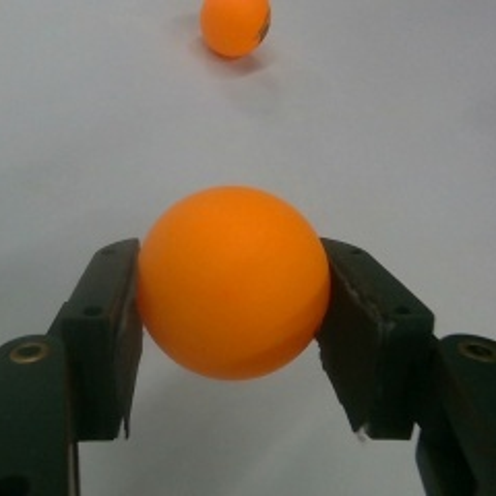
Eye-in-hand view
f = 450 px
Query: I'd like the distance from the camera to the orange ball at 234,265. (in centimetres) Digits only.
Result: 7.0
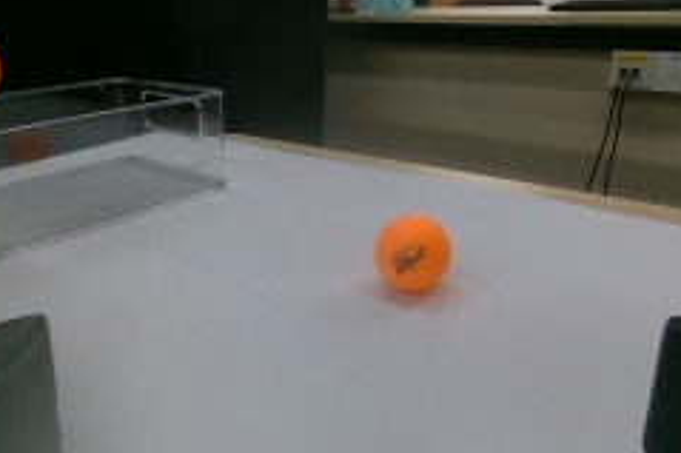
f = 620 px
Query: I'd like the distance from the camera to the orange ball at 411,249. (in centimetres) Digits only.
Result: 31.2
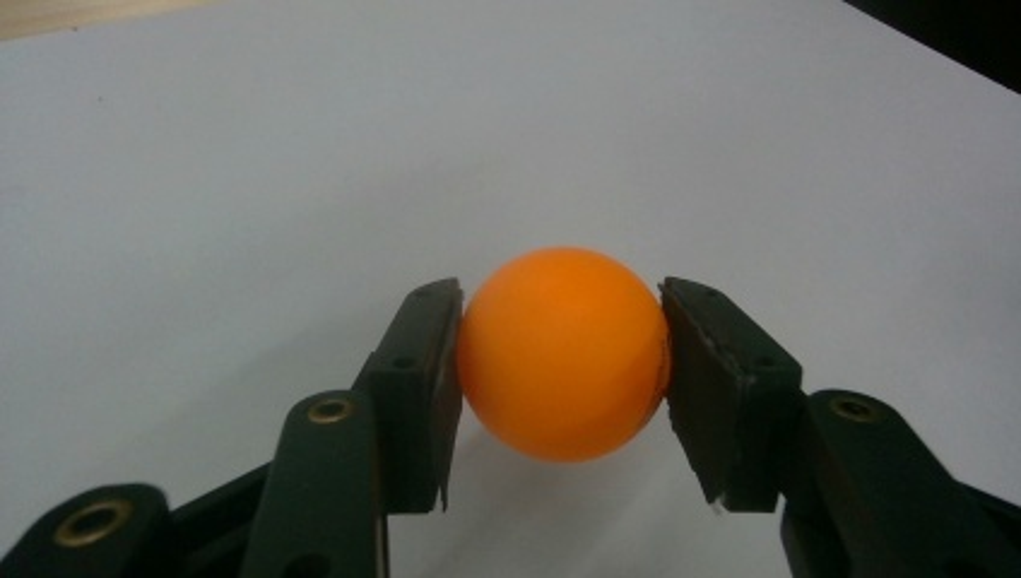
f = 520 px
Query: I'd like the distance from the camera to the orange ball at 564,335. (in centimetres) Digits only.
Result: 7.2
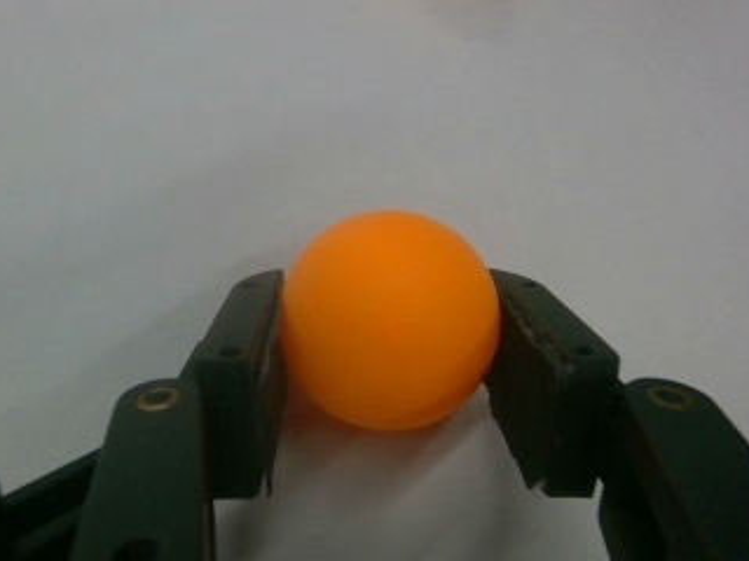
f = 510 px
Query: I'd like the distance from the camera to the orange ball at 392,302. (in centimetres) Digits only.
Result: 7.2
